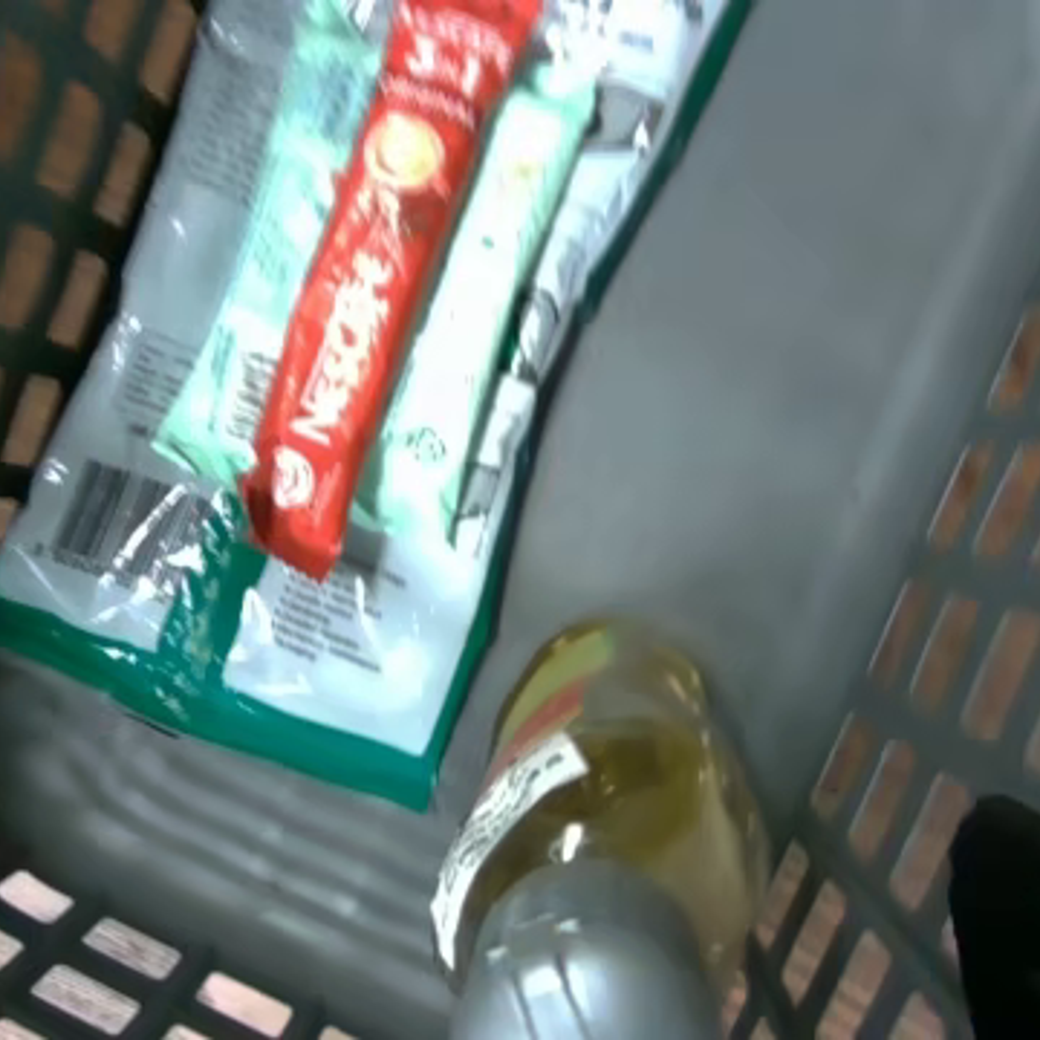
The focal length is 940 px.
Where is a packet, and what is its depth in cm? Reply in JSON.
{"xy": [400, 226], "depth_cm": 22.3}
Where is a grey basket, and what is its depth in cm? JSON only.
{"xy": [983, 359], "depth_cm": 23.2}
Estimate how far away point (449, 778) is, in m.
0.26
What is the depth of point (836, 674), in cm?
24.3
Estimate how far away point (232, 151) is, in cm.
24.4
